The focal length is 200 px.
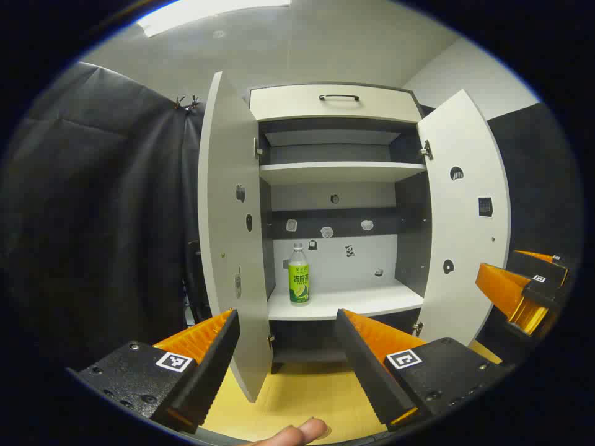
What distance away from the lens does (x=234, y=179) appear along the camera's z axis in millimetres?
314

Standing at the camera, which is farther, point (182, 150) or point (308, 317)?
point (182, 150)

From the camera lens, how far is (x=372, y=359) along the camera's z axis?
0.234 ft

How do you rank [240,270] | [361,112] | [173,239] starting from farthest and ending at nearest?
[173,239], [361,112], [240,270]

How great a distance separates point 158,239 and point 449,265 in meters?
0.942

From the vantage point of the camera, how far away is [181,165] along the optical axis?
764 mm

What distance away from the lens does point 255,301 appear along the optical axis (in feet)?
1.257

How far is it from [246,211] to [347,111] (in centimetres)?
40.2

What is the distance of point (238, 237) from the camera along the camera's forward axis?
1.065ft

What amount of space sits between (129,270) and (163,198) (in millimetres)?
353

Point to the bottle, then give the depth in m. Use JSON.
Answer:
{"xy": [299, 274], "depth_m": 0.544}

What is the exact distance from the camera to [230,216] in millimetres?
292

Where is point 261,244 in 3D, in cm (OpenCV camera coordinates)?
(-8.6, 5.8, 46.2)

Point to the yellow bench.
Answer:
[293, 397]

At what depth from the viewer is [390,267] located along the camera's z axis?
729 millimetres

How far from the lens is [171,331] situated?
58.8cm

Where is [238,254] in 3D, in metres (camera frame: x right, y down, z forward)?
(-0.098, 0.060, 0.317)

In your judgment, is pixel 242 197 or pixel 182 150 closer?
pixel 242 197

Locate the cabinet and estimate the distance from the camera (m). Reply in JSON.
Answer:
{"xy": [333, 102], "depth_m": 0.446}

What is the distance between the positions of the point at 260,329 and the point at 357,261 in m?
0.476
